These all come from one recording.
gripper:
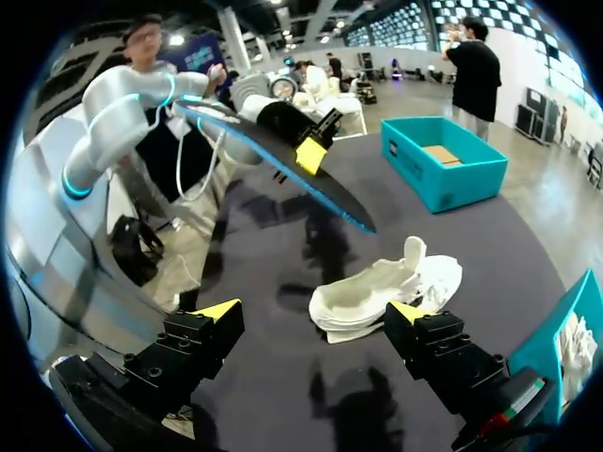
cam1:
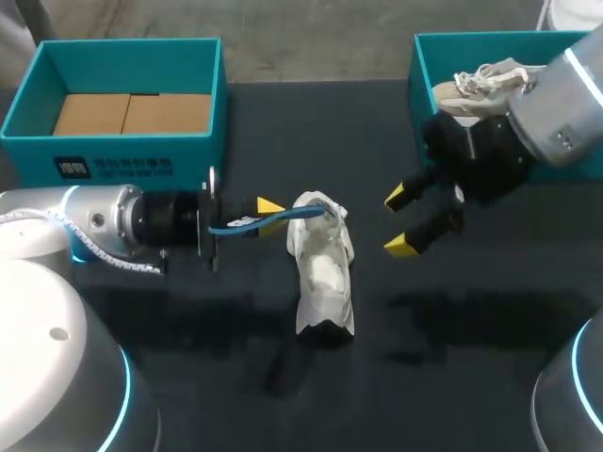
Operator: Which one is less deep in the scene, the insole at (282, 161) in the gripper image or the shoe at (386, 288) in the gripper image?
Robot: The insole
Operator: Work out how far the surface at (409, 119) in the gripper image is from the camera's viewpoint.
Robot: Approx. 60.0 cm
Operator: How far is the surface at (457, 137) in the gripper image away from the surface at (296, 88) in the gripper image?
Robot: Approx. 270.6 cm
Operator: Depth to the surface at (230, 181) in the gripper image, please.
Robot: Approx. 81.3 cm
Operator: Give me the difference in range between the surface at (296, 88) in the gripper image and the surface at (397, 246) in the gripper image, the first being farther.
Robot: Approx. 199.3 cm
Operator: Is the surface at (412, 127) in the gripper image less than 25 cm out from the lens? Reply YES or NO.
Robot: NO
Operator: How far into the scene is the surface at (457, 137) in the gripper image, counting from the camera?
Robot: Approx. 54.5 cm
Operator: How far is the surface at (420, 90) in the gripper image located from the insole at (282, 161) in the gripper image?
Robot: Approx. 665.9 cm
